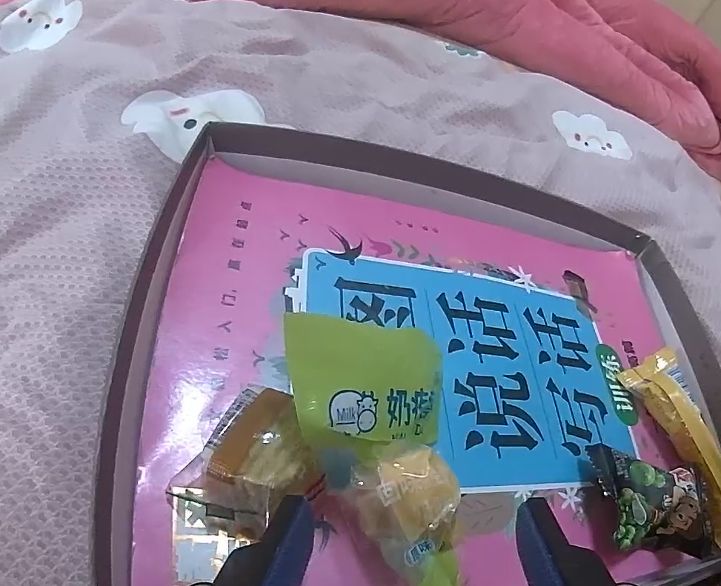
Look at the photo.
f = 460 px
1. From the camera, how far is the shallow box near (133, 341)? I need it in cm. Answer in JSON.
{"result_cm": 13.9}
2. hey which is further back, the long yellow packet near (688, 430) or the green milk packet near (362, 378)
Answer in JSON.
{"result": "long yellow packet"}
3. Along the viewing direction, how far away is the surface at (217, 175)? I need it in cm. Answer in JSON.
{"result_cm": 22.2}
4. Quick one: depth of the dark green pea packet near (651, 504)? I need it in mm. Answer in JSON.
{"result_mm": 142}
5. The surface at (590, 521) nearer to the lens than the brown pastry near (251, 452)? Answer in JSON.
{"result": false}
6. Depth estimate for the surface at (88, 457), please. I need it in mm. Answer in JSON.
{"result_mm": 126}
